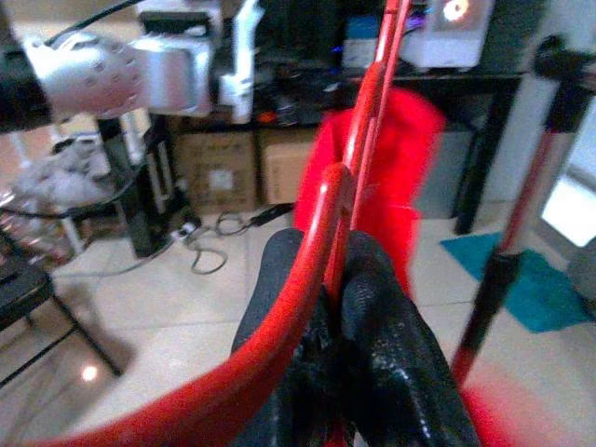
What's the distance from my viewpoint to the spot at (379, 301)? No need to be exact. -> 0.06 metres
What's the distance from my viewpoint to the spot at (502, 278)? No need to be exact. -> 0.38 metres
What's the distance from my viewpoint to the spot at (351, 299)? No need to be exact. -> 0.07 metres
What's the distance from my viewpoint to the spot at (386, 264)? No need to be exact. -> 0.08 metres
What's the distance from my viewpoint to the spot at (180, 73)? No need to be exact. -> 0.29 metres
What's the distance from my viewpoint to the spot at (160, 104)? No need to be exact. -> 0.30 metres
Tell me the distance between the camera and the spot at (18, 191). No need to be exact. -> 1.29 metres
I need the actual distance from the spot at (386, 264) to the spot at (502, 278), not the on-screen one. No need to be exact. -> 0.37 metres
